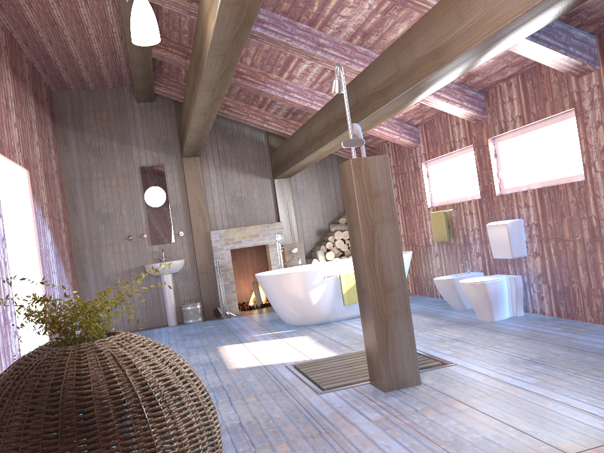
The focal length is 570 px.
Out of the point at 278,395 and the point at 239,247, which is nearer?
the point at 278,395

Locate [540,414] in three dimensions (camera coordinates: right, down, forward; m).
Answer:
(1.18, 0.93, 2.80)

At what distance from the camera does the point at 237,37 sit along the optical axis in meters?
3.92

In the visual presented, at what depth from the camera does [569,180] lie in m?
4.75

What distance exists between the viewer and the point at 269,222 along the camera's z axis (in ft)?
29.4

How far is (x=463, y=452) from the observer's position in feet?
8.15

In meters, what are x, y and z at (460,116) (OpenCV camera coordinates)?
(1.64, -1.14, 5.83)

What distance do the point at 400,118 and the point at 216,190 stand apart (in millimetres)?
3177

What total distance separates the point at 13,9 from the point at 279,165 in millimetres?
3995

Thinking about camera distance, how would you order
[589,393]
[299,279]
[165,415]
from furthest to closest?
[299,279]
[589,393]
[165,415]

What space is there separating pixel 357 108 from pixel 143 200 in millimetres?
4511

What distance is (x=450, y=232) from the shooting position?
6.73 metres

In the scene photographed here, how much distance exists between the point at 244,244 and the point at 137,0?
5.42 meters

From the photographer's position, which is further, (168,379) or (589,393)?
(589,393)

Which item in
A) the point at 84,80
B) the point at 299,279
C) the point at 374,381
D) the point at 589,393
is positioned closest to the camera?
the point at 589,393

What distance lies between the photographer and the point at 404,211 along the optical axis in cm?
794

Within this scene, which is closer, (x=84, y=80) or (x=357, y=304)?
(x=357, y=304)

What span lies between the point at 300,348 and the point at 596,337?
2.48 meters

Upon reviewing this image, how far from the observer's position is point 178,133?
8.62 metres

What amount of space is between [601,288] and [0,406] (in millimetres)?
4246

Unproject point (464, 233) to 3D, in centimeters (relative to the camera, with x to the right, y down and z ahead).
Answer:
(184, 8, 642)

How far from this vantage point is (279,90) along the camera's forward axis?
22.3ft

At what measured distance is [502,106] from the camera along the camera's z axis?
5.41m
